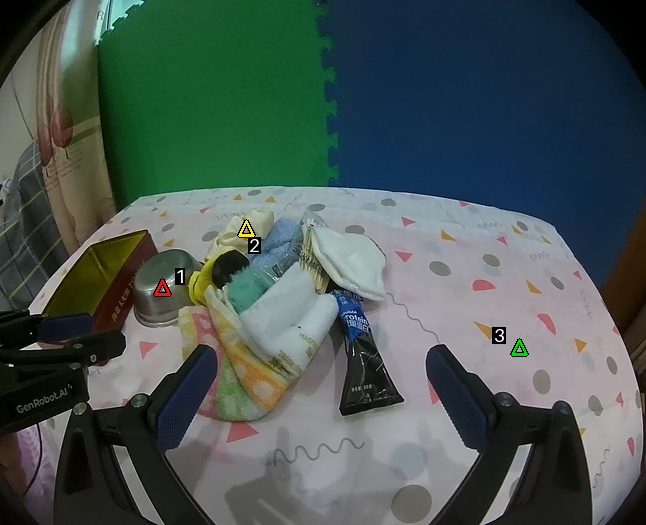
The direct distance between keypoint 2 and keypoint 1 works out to 13 cm.
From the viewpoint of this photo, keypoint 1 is 25 cm away.
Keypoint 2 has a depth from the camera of 26 cm.
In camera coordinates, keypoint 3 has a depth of 21 cm.
